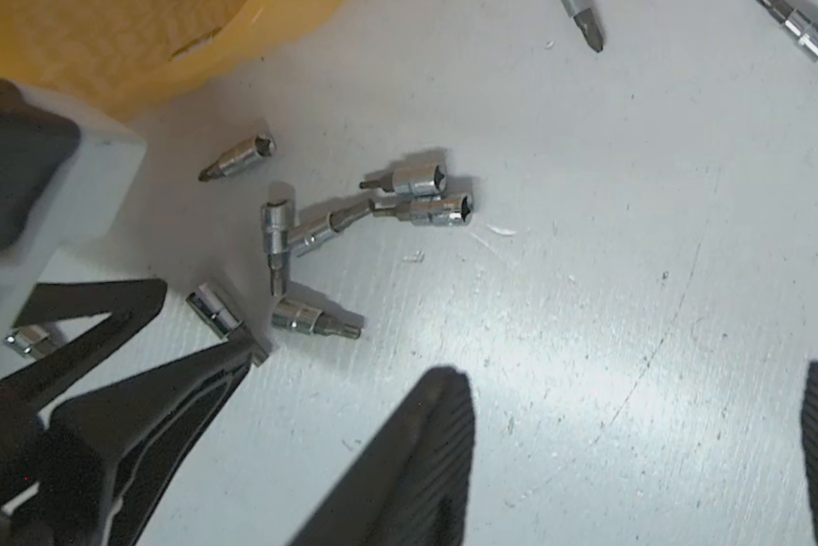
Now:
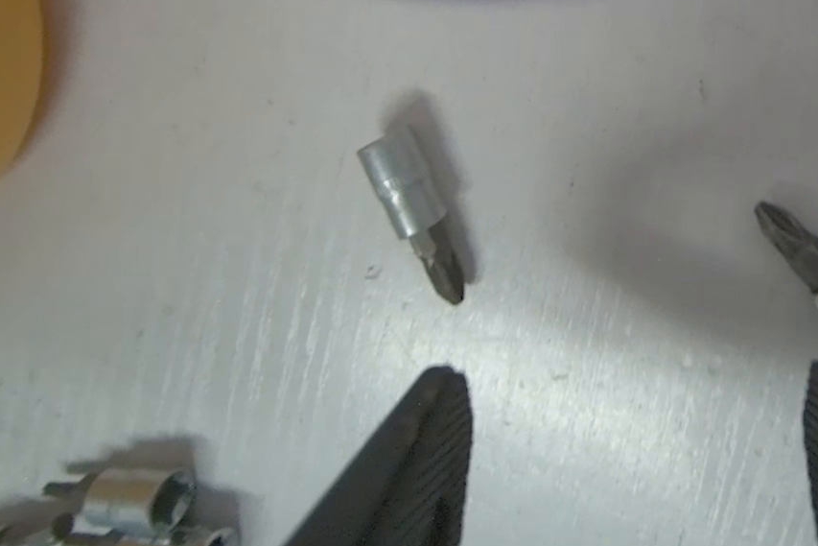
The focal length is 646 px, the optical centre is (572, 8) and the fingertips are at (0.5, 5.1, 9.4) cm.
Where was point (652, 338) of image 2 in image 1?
[701, 61]
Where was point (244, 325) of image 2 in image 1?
[475, 83]
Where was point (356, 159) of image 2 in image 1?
out of view
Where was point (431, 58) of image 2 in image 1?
out of view
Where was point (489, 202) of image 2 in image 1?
[610, 1]
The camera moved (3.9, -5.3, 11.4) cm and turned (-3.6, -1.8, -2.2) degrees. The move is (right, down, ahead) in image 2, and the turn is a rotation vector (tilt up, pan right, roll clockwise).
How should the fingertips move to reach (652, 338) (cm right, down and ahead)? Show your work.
In image 1: (701, 61)
Lens distortion: small
With the camera's turn undone = (701, 61) rotated by (3.6, 1.8, 2.2) degrees = (720, 26)
Parallax in y = 26 - 338 = -312 px
Pixels from centre = 26 - 8 = 18 px
Depth = (focal length * move down - pixels from centre * move ahead) / parallax = (646 * (-5.3) - 18 * 11.4) / (-312) = (-3423.8 - 205.2) / (-312) = -3629 / (-312) = 11.6 cm
Right of the camera ~ 1.4 cm
Down from the camera ~ 5.5 cm
From the fingertips = (right, down, depth) - fingertips = (1.4, 5.5, 11.6) - (0.5, 5.1, 9.4) = (0.9, 0.4, 2.2) cm
Between the fingers? no
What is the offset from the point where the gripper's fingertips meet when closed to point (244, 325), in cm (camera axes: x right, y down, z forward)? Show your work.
In image 1: (475, 83)
Lens distortion: small
With the camera's turn undone = (475, 83) rotated by (3.6, 1.8, 2.2) degrees = (494, 39)
Parallax in y = 39 - 325 = -286 px
Pixels from centre = 39 - 8 = 31 px
Depth = (focal length * move down - pixels from centre * move ahead) / parallax = (646 * (-5.3) - 31 * 11.4) / (-286) = (-3423.8 - 353.4) / (-286) = -3777.2 / (-286) = 13.2 cm
Right of the camera ~ -6.8 cm
Down from the camera ~ 6.1 cm
From the fingertips = (right, down, depth) - fingertips = (-6.8, 6.1, 13.2) - (0.5, 5.1, 9.4) = (-7.3, 1.0, 3.8) cm
Between the fingers? no
